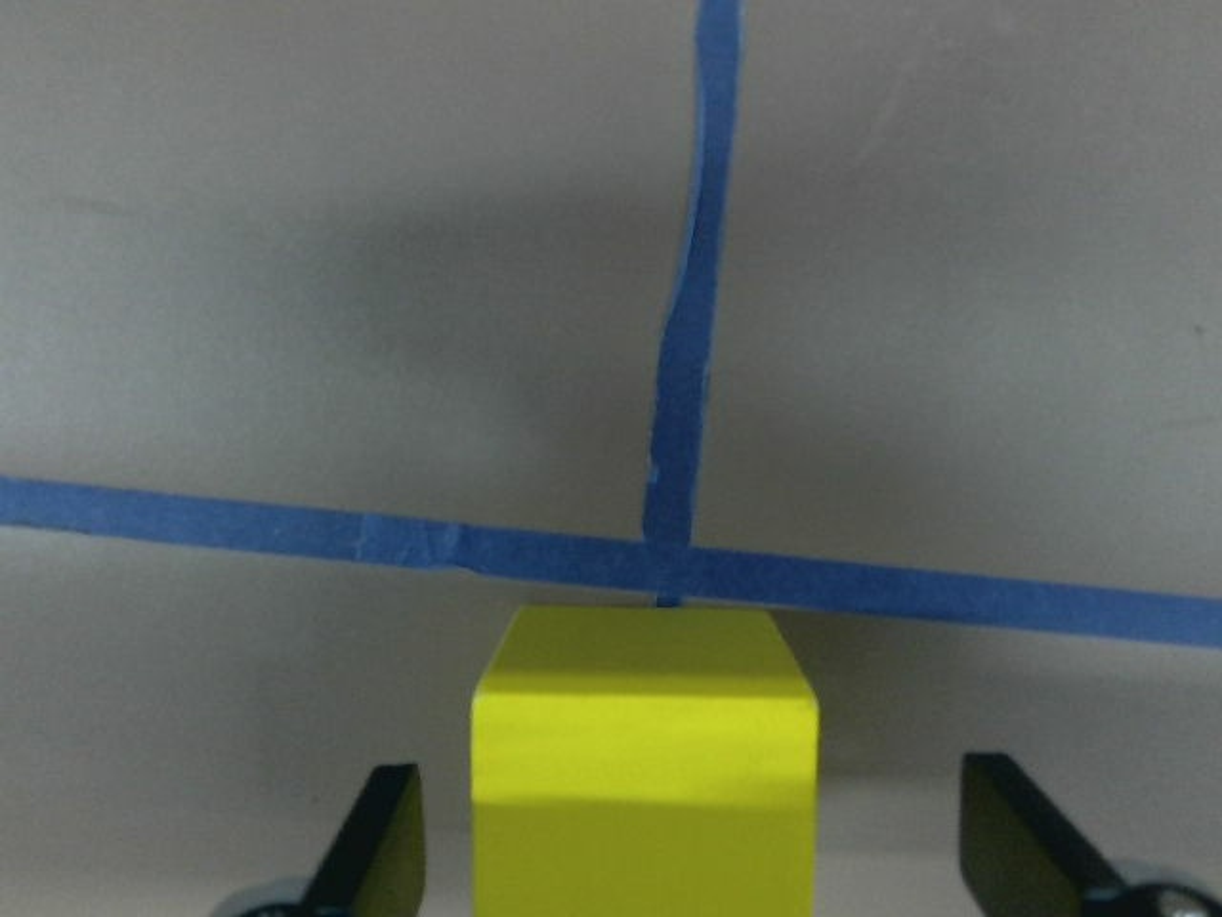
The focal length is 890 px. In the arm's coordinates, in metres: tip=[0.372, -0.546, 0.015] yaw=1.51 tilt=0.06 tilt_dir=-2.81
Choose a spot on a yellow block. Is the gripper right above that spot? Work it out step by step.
Yellow block: at (646, 753)
Where the gripper would land: (684, 779)
Gap right in the image ≈ -0.007 m
Gap up in the image ≈ 0.018 m
Image right, in the arm's axes = (cos(yaw), sin(yaw)) = (cos(1.51), sin(1.51)) = (0.061, 0.998)
Image up, in the arm's axes = (-sin(yaw), cos(yaw)) = (-0.998, 0.061)
Move = gap right × image right + gap up × image up = -0.007 × (0.061, 0.998) + 0.018 × (-0.998, 0.061) = (-0.018, -0.006) m
Goal = tip + move = (0.372, -0.546) + (-0.018, -0.006) = (0.354, -0.552) m
Distance to move = √((-0.018)² + (-0.006)²) = 0.019 m
Lined up (within 0.02 m)? 0.019 < 0.02, so yes
